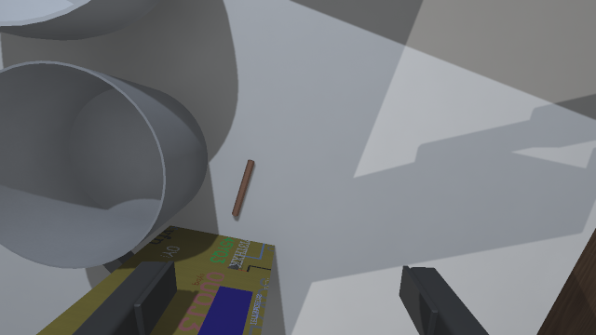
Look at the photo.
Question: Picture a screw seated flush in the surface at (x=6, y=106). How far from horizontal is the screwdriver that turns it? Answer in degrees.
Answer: 1

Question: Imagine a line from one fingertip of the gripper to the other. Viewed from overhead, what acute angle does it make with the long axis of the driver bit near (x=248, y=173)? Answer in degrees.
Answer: 73

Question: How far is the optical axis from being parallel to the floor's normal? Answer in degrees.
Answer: 9

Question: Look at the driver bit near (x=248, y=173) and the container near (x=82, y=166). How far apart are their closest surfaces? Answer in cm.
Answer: 2.7

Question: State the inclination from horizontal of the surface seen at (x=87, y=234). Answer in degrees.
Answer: 89

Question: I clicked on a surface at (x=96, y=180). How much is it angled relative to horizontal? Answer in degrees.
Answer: 0

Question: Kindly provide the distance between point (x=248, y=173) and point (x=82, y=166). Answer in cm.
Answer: 12.0

